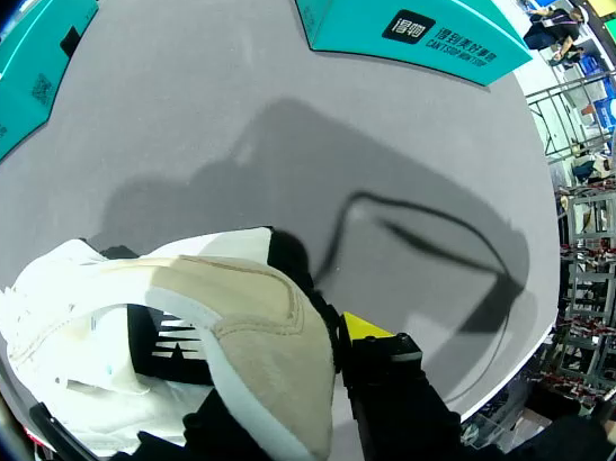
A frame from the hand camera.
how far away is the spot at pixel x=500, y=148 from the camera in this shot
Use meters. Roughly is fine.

0.30 meters

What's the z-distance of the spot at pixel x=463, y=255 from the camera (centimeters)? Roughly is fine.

26 centimeters

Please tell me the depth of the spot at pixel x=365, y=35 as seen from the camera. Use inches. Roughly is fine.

8 inches

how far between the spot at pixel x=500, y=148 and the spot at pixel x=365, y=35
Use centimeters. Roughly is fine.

30 centimeters

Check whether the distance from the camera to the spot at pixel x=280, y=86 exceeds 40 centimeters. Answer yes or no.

No

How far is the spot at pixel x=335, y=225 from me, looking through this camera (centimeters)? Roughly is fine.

23 centimeters

